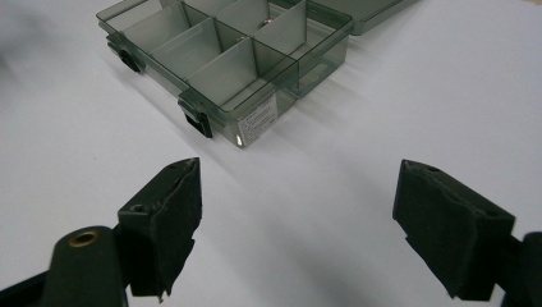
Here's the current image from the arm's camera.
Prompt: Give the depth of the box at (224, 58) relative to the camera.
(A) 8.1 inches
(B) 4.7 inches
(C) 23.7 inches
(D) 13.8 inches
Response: A

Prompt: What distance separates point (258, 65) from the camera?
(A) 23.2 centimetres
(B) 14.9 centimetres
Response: A

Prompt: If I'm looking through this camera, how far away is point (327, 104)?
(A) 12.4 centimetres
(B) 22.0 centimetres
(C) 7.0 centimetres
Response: B

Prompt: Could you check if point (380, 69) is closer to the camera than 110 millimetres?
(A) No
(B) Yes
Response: A

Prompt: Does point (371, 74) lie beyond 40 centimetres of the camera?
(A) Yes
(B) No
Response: B

